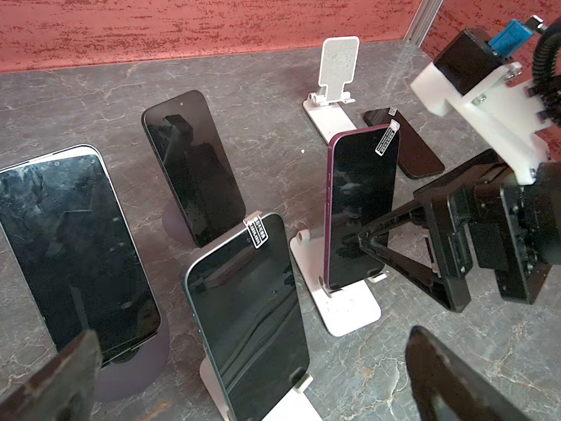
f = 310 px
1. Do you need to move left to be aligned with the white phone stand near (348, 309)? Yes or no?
no
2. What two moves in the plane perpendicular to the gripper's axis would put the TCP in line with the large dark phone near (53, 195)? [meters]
0.14 m left / 0.02 m down
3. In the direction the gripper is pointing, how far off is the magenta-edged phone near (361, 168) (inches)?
7 in
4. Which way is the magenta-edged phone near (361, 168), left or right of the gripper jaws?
right
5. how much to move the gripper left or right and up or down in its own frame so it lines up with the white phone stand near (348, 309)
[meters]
0.11 m right / 0.19 m down
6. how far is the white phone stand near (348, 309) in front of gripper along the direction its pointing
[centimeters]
17 cm
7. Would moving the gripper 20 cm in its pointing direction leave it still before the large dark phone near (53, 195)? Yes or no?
no
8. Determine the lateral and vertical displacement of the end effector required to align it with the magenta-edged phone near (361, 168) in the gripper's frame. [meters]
0.10 m right / 0.03 m down
